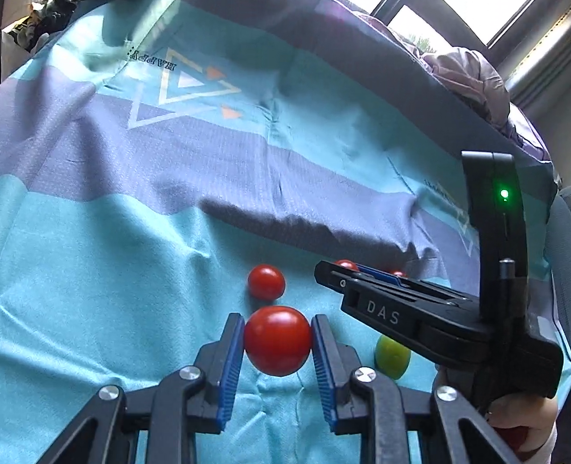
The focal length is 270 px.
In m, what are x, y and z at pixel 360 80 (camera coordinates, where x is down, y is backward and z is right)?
(-0.298, -0.462, 0.146)

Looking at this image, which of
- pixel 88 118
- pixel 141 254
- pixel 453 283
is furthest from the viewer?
pixel 453 283

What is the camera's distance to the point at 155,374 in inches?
4.88

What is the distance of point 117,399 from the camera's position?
56 millimetres

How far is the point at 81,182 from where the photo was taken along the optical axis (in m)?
0.182

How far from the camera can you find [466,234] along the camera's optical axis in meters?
0.491

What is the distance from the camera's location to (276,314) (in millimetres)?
113

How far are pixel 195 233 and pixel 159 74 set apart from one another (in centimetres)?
28.8

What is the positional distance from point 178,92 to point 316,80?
24.0cm

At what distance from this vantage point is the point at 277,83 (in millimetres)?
405

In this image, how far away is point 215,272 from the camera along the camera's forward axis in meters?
0.189

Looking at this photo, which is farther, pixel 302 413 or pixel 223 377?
pixel 302 413

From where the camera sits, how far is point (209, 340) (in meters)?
0.167

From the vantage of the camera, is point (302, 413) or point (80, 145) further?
point (80, 145)

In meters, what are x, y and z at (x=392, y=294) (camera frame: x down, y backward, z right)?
(0.030, -0.125, 0.053)

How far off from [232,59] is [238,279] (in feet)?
1.206

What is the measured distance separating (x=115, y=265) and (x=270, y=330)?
0.119 meters

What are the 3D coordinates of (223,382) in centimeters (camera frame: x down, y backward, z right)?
(4.5, -7.2, -1.9)

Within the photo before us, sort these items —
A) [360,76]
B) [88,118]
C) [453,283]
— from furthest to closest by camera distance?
[360,76]
[453,283]
[88,118]

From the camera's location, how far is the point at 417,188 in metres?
0.419

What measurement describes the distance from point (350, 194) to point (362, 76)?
288mm

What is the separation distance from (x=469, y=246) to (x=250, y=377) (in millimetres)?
513
